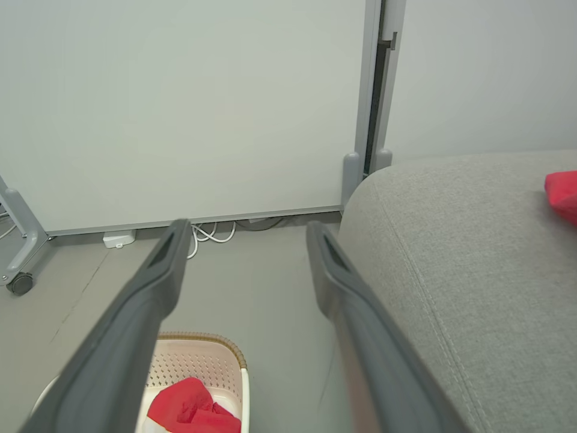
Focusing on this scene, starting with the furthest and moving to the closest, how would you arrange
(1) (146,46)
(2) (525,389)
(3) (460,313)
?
1. (1) (146,46)
2. (3) (460,313)
3. (2) (525,389)

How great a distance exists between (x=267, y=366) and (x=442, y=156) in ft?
2.15

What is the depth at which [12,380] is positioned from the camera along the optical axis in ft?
1.76

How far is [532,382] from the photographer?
21.5cm

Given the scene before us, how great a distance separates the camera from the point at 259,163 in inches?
29.57

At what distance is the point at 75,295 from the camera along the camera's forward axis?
715 millimetres

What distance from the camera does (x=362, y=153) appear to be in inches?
30.07

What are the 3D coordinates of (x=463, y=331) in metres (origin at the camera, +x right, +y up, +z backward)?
(0.143, -0.095, -0.257)

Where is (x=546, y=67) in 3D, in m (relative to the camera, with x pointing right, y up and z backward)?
(0.555, 0.320, -0.666)

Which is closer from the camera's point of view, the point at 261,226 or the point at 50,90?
the point at 50,90

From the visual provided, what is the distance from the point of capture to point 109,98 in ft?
2.01

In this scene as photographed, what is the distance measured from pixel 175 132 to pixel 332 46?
396 mm

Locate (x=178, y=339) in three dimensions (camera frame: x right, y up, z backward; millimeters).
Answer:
(-176, -198, -454)

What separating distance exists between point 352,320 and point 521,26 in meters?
0.81

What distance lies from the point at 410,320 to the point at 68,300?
0.82 m

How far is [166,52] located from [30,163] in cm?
48.5

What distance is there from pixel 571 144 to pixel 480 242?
0.72 metres

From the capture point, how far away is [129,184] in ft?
2.45

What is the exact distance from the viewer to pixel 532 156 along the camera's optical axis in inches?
18.02

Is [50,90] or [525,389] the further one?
[50,90]

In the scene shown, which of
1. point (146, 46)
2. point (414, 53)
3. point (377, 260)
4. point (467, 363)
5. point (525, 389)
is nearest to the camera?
point (525, 389)

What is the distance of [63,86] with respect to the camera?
587 millimetres

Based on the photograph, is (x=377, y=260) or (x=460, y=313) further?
(x=377, y=260)
